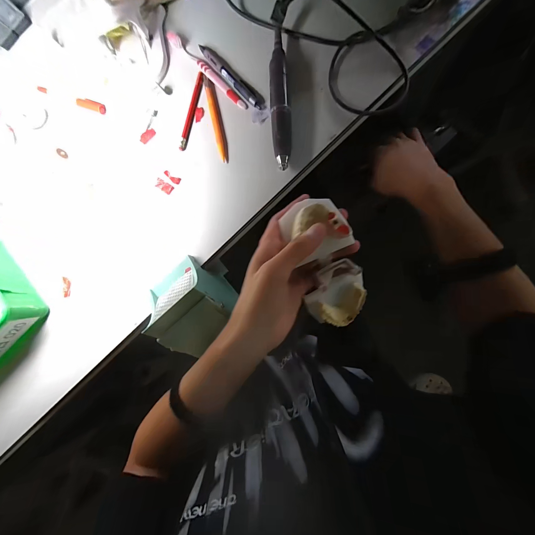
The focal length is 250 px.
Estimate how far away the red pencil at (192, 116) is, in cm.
36.3
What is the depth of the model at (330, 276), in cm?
26.8
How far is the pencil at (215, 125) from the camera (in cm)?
35.3
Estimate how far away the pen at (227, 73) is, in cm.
35.5
